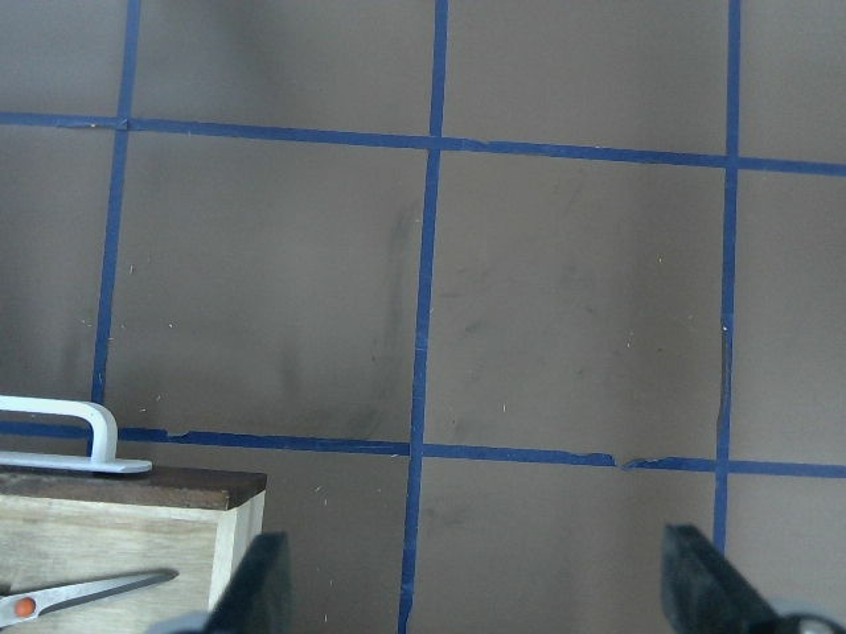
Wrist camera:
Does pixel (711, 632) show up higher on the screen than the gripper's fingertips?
No.

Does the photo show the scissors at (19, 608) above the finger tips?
No.

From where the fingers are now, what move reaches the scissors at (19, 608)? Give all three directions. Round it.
It's 9 in to the left, 5 in down and 6 in forward.

